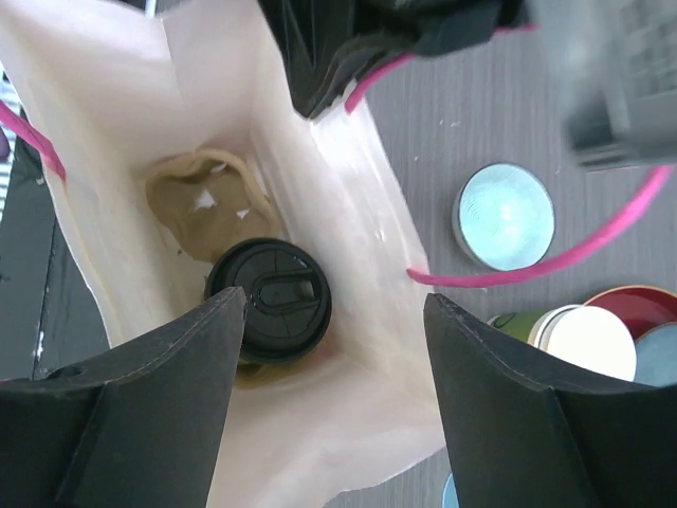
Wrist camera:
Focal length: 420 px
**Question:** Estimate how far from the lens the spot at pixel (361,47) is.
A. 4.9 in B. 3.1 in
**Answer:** A

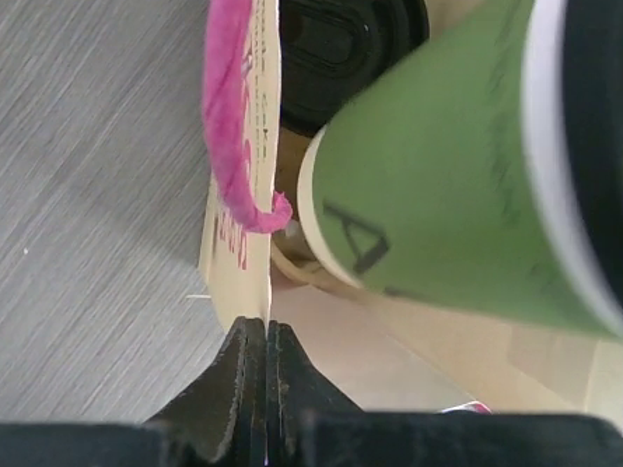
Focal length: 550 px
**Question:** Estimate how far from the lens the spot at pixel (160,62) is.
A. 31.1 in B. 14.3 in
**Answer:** B

